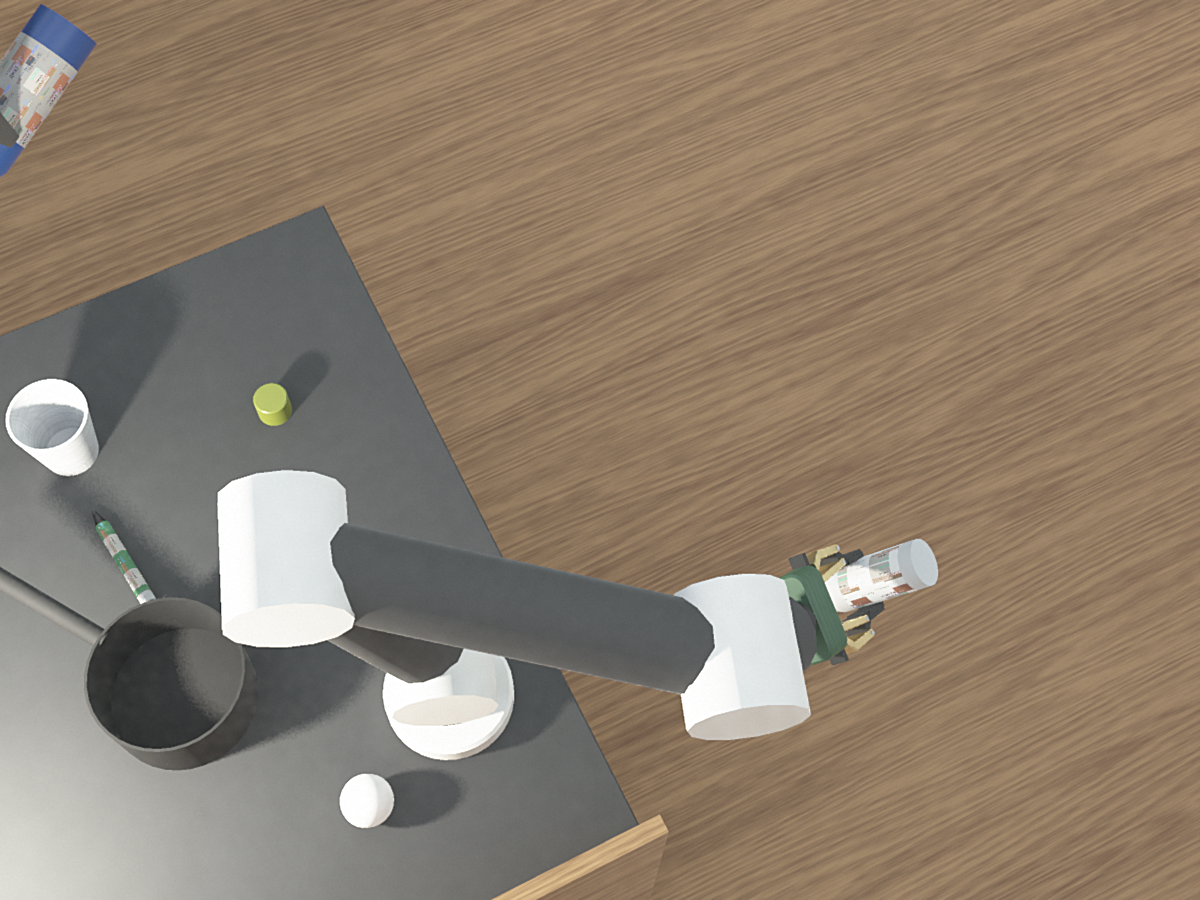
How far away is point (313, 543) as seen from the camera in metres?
1.33

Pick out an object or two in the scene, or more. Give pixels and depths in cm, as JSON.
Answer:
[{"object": "bottle", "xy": [883, 576], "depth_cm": 158.2}, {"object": "marker", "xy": [122, 559], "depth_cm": 185.1}]

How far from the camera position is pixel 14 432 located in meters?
1.84

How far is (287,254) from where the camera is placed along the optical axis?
2.04m

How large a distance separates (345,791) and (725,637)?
1.788 feet

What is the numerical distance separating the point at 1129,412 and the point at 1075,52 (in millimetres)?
760

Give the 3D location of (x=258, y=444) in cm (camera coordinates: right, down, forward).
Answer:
(-40.9, -0.7, 193.2)

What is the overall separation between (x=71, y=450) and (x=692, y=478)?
1142 mm

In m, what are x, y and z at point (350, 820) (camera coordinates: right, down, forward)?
(-0.265, 0.394, 1.715)

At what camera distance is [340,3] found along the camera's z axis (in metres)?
3.09

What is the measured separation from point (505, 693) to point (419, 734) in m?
0.10

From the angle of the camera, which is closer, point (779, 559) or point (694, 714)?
point (694, 714)

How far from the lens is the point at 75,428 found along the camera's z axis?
1933 mm

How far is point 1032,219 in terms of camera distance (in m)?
2.91

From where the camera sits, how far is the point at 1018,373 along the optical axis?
2785mm

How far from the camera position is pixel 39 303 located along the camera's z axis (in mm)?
2811

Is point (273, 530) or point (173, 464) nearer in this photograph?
point (273, 530)

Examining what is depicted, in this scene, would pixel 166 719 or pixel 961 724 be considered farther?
pixel 961 724
